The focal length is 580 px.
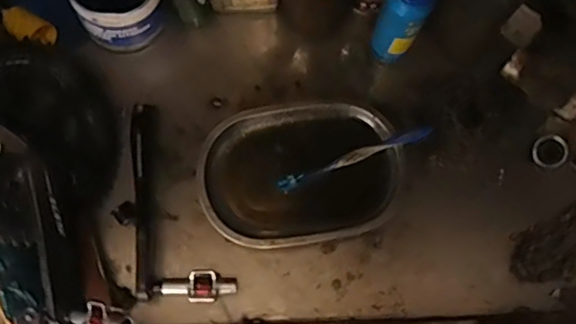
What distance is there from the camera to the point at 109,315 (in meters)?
0.53

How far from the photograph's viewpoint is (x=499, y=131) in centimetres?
65.1

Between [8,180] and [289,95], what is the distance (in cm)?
31.1

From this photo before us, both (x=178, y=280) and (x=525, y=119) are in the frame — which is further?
(x=525, y=119)

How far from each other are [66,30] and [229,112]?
246mm

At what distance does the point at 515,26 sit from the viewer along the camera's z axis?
704 mm

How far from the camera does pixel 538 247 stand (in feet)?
2.04

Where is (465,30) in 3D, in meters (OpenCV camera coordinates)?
(0.205, -0.152, 0.669)

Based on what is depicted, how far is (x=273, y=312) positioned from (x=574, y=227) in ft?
1.10

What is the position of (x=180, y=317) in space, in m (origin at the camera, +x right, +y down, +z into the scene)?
(-0.111, 0.161, 0.598)

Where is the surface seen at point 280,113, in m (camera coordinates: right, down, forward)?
(-0.008, -0.055, 0.648)

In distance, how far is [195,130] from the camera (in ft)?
2.19

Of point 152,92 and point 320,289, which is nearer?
point 320,289

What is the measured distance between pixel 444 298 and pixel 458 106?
21.3 centimetres

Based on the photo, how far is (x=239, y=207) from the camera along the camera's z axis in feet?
2.08

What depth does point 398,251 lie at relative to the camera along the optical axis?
62.9cm

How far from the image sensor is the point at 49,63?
0.58 meters

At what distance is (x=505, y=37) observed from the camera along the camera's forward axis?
707 millimetres

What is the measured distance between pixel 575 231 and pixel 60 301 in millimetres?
537

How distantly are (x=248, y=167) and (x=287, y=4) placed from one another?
7.98 inches
